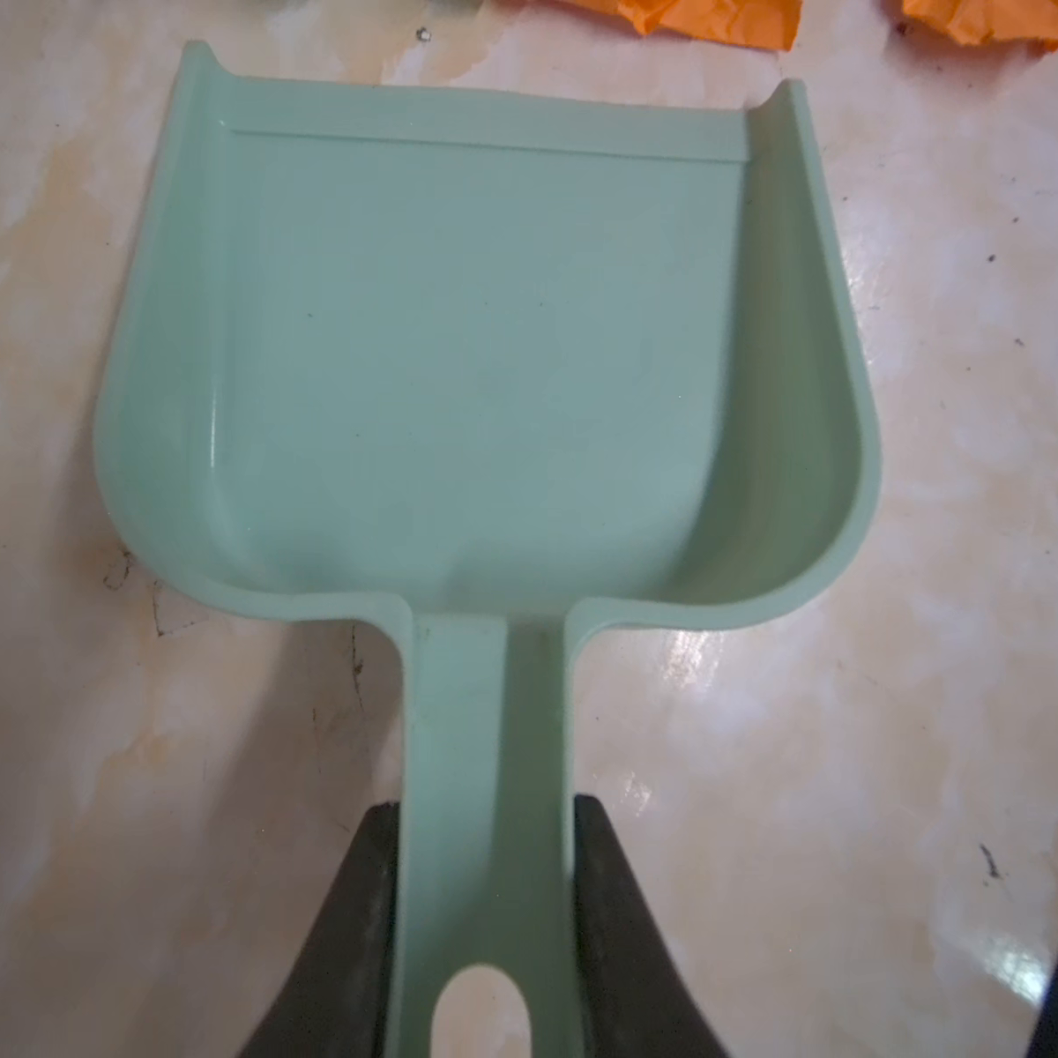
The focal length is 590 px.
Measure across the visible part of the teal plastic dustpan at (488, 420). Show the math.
Physical span ≈ 16.8 cm
Endpoints: (453, 975), (510, 94)
Span in pixels = sqrt((510 - 453)^2 + (975 - 94)^2) = 883 px
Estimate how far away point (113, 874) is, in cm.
13.6
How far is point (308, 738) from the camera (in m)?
0.139
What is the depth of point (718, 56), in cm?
15.2
